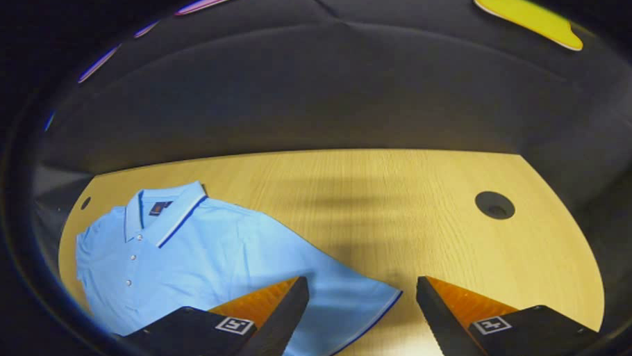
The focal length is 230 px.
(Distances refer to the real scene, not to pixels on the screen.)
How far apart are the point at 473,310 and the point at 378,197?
0.622 feet

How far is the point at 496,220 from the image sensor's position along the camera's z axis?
198 millimetres

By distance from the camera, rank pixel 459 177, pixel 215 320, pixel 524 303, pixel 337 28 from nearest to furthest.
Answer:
pixel 215 320
pixel 524 303
pixel 337 28
pixel 459 177

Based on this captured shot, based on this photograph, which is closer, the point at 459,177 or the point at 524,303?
the point at 524,303

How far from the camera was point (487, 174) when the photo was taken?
0.260 metres

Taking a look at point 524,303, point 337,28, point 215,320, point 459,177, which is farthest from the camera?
point 459,177

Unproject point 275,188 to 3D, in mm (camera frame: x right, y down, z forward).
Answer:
(-53, 14, 285)

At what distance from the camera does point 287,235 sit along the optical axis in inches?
8.80

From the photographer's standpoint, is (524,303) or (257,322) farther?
(524,303)

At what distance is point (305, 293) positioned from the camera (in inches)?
5.61

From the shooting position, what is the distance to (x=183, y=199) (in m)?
0.275

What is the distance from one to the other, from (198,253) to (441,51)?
0.386m

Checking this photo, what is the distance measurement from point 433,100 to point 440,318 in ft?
0.924

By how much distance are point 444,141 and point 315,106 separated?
20.6cm

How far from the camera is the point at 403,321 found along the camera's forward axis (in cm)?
14.0

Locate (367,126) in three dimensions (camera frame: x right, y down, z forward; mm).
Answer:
(70, -83, 298)

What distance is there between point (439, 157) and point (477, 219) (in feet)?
0.436

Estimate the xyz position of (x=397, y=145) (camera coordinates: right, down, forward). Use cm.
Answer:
(12.4, -5.8, 32.2)

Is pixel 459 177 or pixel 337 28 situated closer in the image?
pixel 337 28

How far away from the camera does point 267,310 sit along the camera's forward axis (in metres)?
0.097

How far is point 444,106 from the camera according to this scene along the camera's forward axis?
9.94 inches

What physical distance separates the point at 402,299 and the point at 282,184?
208 millimetres

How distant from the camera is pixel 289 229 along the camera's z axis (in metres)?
0.228
